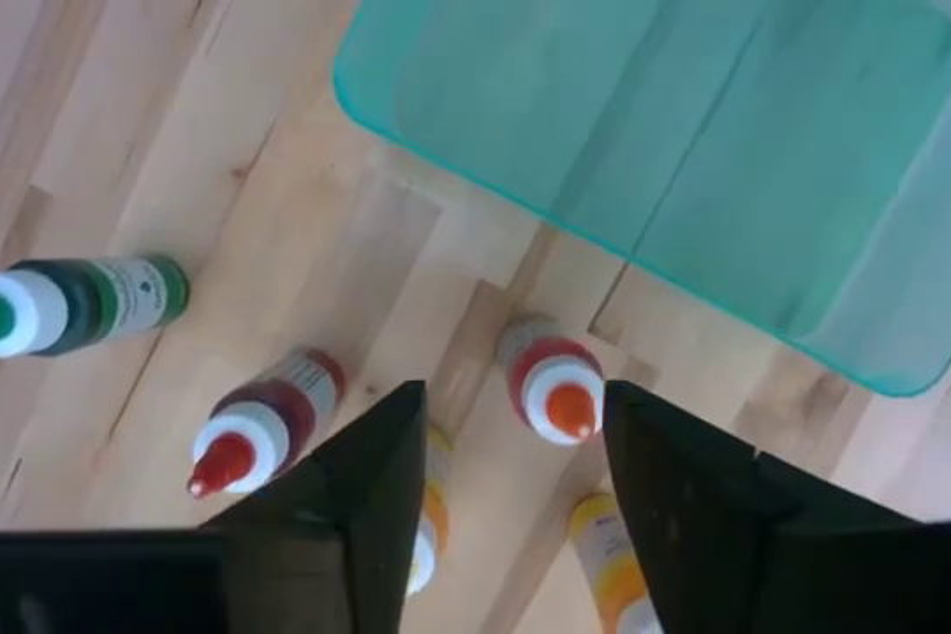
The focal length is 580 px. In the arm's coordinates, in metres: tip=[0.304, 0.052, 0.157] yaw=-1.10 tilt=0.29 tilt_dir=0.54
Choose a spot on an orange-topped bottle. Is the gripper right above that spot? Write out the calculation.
Orange-topped bottle: at (555, 379)
Spot straight below the gripper: (501, 328)
Offset right in the image ≈ 0.014 m
Offset up in the image ≈ -0.007 m
Image right, in the arm's axes = (cos(yaw), sin(yaw)) = (cos(-1.10), sin(-1.10)) = (0.454, -0.891)
Image up, in the arm's axes = (-sin(yaw), cos(yaw)) = (0.891, 0.454)
Move = offset right × image right + offset up × image up = 0.014 × (0.454, -0.891) + (-0.007) × (0.891, 0.454) = (0.000, -0.016) m
Goal = tip + move = (0.304, 0.052) + (0.000, -0.016) = (0.304, 0.036) m
Length of the move = √(0.000² + (-0.016)²) = 0.016 m
Lined up (within 0.02 m)? 0.016 < 0.02, so yes
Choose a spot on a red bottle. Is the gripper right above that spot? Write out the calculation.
Red bottle: at (258, 430)
Spot straight below the gripper: (501, 328)
Offset right in the image ≈ -0.081 m
Offset up in the image ≈ -0.025 m
Image right, in the arm's axes = (cos(yaw), sin(yaw)) = (cos(-1.10), sin(-1.10)) = (0.454, -0.891)
Image up, in the arm's axes = (-sin(yaw), cos(yaw)) = (0.891, 0.454)
Move = offset right × image right + offset up × image up = -0.081 × (0.454, -0.891) + (-0.025) × (0.891, 0.454) = (-0.059, 0.061) m
Goal = tip + move = (0.304, 0.052) + (-0.059, 0.061) = (0.245, 0.113) m
Length of the move = √((-0.059)² + 0.061²) = 0.085 m
Lined up (within 0.02 m)? 0.085 ≥ 0.02, so no
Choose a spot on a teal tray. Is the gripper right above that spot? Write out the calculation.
Teal tray: at (782, 143)
Spot straight below the gripper: (501, 328)
Offset right in the image ≈ 0.133 m
Offset up in the image ≈ 0.087 m
Image right, in the arm's axes = (cos(yaw), sin(yaw)) = (cos(-1.10), sin(-1.10)) = (0.454, -0.891)
Image up, in the arm's axes = (-sin(yaw), cos(yaw)) = (0.891, 0.454)
Move = offset right × image right + offset up × image up = 0.133 × (0.454, -0.891) + 0.087 × (0.891, 0.454) = (0.138, -0.079) m
Goal = tip + move = (0.304, 0.052) + (0.138, -0.079) = (0.442, -0.027) m
Length of the move = √(0.138² + (-0.079)²) = 0.159 m
Lined up (within 0.02 m)? 0.159 ≥ 0.02, so no
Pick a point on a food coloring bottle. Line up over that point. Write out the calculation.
Food coloring bottle: at (50, 307)
Spot straight below the gripper: (501, 328)
Offset right in the image ≈ -0.150 m
Offset up in the image ≈ 0.014 m
Image right, in the arm's axes = (cos(yaw), sin(yaw)) = (cos(-1.10), sin(-1.10)) = (0.454, -0.891)
Image up, in the arm's axes = (-sin(yaw), cos(yaw)) = (0.891, 0.454)
Move = offset right × image right + offset up × image up = -0.150 × (0.454, -0.891) + 0.014 × (0.891, 0.454) = (-0.056, 0.140) m
Goal = tip + move = (0.304, 0.052) + (-0.056, 0.140) = (0.248, 0.192) m
Length of the move = √((-0.056)² + 0.140²) = 0.151 m
Already lined up (within 0.02 m)? 0.151 ≥ 0.02, so no
